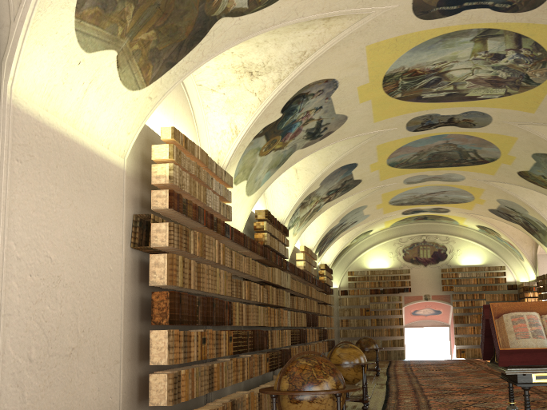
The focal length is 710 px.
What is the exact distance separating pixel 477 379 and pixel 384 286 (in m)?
16.0

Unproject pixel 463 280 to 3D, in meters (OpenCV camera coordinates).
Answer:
(10.16, 4.06, 37.40)

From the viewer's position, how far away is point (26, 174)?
24.7ft

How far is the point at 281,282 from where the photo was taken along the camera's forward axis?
66.3 ft

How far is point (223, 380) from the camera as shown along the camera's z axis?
42.8 feet

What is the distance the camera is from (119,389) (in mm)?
9690

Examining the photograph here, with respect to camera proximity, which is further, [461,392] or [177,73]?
[461,392]

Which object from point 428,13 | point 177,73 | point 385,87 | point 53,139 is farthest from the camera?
point 385,87

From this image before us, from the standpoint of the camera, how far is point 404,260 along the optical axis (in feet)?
128

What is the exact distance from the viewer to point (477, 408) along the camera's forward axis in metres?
14.3

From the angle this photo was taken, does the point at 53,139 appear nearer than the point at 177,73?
Yes

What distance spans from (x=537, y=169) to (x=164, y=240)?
651 inches

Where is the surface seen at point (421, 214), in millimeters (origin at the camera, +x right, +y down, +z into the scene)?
(7681, 500, 36542)

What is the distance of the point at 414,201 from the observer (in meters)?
32.4

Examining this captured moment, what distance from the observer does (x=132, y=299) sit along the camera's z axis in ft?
34.6

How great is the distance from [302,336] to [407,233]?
16.6m

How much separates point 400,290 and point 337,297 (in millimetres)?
3544

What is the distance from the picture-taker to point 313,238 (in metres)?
29.9

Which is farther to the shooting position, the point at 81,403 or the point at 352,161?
the point at 352,161

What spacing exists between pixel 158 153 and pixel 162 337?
2729mm

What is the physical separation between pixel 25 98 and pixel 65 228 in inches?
62.2

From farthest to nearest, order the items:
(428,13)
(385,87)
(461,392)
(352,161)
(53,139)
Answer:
(352,161) → (461,392) → (385,87) → (428,13) → (53,139)

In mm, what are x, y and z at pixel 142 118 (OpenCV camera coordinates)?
(-1890, -1252, 10412)
